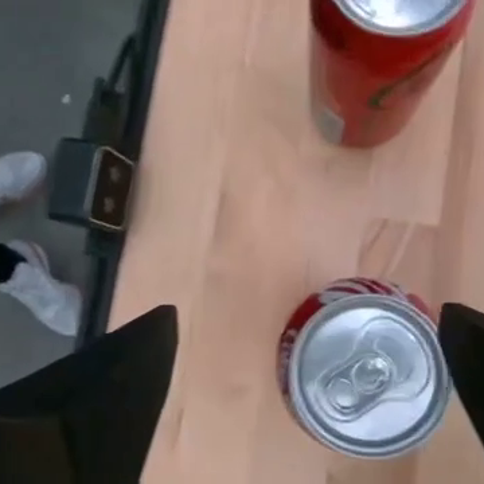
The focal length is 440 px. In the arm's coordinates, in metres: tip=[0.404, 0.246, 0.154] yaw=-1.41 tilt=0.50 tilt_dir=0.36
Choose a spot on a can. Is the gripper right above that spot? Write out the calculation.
Can: pixel (363, 371)
Spot straight below the gripper: (314, 314)
Gap right in the image ≈ 0.015 m
Gap up in the image ≈ -0.018 m
Image right, in the arm's axes = (cos(yaw), sin(yaw)) = (cos(-1.41), sin(-1.41)) = (0.160, -0.987)
Image up, in the arm's axes = (-sin(yaw), cos(yaw)) = (0.987, 0.160)
Move = gap right × image right + gap up × image up = 0.015 × (0.160, -0.987) + (-0.018) × (0.987, 0.160) = (-0.015, -0.018) m
Target = tip + move = (0.404, 0.246) + (-0.015, -0.018) = (0.389, 0.228) m
Length of the move = √((-0.015)² + (-0.018)²) = 0.023 m
Lined up (within 0.02 m)? 0.023 ≥ 0.02, so no
